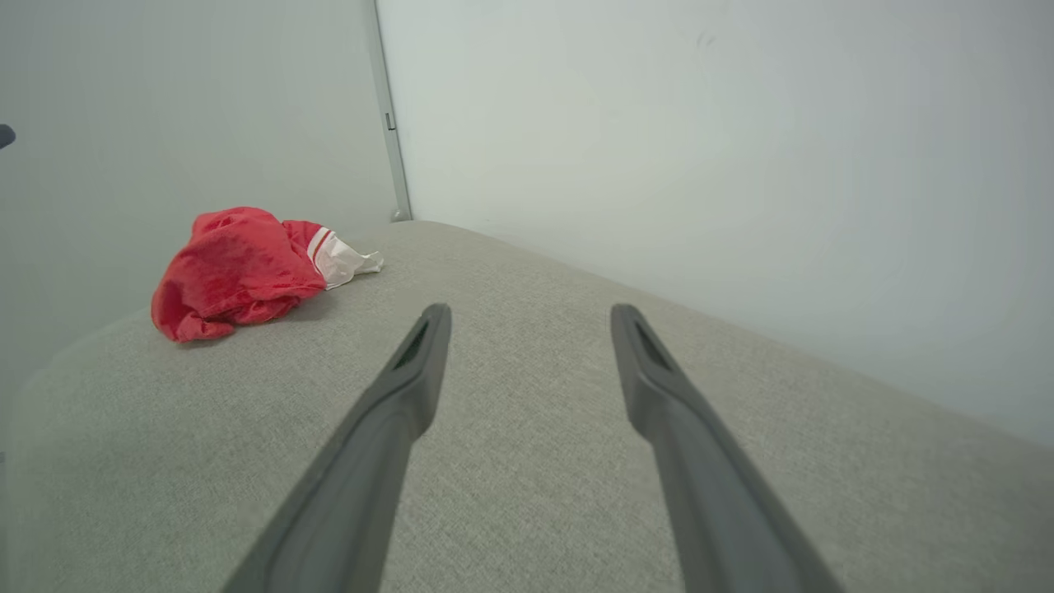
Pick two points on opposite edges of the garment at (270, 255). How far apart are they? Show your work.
True size ≈ 19.1 cm
Opposite edges: (152, 296), (335, 233)
Size in the image = √((335 - 152)² + (296 - 233)²) = 194 px
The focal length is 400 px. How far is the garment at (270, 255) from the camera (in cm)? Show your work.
Depth = focal length · true size / size in the image = 400 · 19.1 / 194 = 39.4 cm
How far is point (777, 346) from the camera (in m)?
0.368
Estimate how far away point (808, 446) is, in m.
0.262
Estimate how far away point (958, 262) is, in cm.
38.7
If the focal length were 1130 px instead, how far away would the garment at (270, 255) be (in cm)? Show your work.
Depth = focal length · true size / size in the image = 1130 · 19.1 / 194 = 111.3 cm
